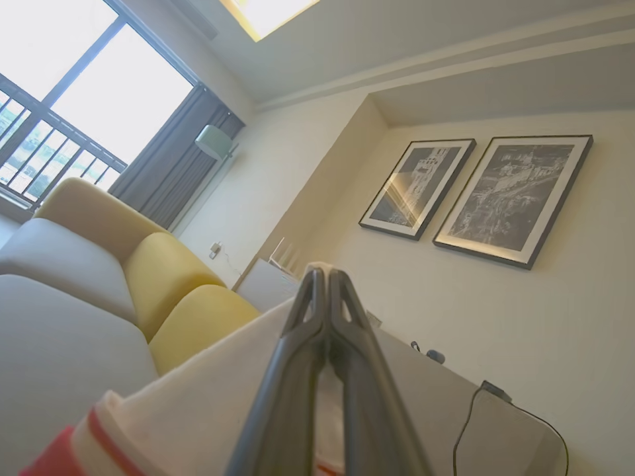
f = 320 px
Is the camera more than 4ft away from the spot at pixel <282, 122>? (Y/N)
Y
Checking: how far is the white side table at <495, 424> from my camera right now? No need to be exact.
2ft
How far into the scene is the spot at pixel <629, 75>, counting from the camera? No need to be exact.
4ft
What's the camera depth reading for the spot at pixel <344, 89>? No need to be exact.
8ft
